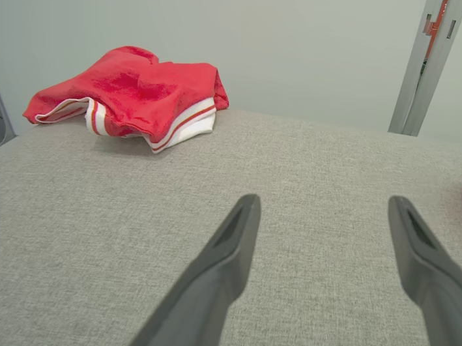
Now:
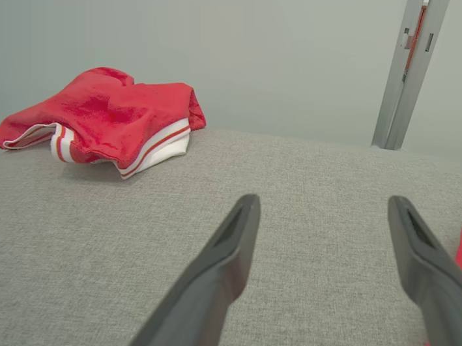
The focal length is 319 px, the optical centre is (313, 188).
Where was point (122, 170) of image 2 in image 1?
[154, 144]
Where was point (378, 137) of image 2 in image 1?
[396, 123]
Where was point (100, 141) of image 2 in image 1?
[132, 116]
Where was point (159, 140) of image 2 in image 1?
[187, 117]
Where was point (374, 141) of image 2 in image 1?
[391, 127]
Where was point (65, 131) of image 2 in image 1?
[97, 105]
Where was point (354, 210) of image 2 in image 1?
[378, 189]
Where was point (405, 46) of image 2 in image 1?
[427, 32]
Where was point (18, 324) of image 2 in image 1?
[62, 282]
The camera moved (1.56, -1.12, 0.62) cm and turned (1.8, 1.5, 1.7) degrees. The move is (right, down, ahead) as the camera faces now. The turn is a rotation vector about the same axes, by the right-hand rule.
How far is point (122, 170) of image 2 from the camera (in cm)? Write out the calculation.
In image 1: (154, 144)
Lens distortion: small
Corrected for the turn = (154, 144) rotated by (-1.8, -1.5, -1.7) degrees = (143, 159)
Parallax in x = 143 - 122 = 21 px
Pixels from centre = 143 - 313 = -170 px
Depth = (focal length * move right - pixels from centre * move ahead) / parallax = (319 * 1.56 - (-170) * 0.62) / 21 = (497.64 - (-105.4)) / 21 = 603.04 / 21 = 28.7 cm
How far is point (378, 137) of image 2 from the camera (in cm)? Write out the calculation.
In image 1: (396, 123)
Lens distortion: small
Corrected for the turn = (396, 123) rotated by (-1.8, -1.5, -1.7) degrees = (385, 131)
Parallax in x = 385 - 378 = 7 px, too small to triangulate
Depth by eye ≈ 75.8 cm
